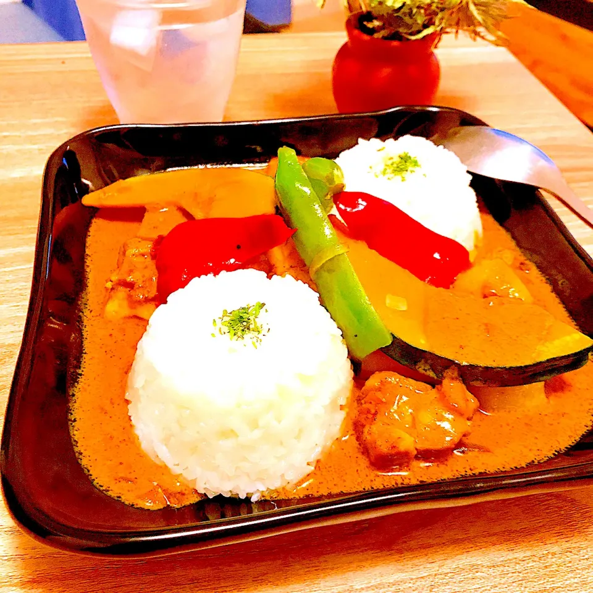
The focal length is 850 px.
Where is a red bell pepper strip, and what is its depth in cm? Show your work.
Pixel: (214, 248)
Opposite edges: (157, 267), (285, 224)
Apparent span = √((285 - 157)² + (267 - 224)²) = 135 px
Physical span ≈ 5.8 cm
Depth = focal length · physical span / apparent span = 850 · 5.8 / 135 = 36.5 cm
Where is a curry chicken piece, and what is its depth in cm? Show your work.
Pixel: (411, 417)
Opposite edges: (356, 428), (477, 405)
Apparent span = √((477 - 356)² + (428 - 405)²) = 123 px
Physical span ≈ 4.8 cm
Depth = focal length · physical span / apparent span = 850 · 4.8 / 123 = 33.2 cm
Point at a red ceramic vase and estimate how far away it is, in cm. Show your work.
Pixel: (383, 72)
Opposite edges: (332, 72), (439, 71)
Apparent span = √((439 - 332)² + (72 - 71)²) = 107 px
Physical span ≈ 5.8 cm
Depth = focal length · physical span / apparent span = 850 · 5.8 / 107 = 46.1 cm
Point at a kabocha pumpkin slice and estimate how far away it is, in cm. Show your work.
Pixel: (193, 193)
Opposite edges: (82, 200), (273, 193)
Apparent span = √((273 - 82)² + (200 - 193)²) = 191 px
Physical span ≈ 9.0 cm
Depth = focal length · physical span / apparent span = 850 · 9.0 / 191 = 40.1 cm
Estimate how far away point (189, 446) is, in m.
0.320
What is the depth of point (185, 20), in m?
0.410
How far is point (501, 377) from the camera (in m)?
0.331
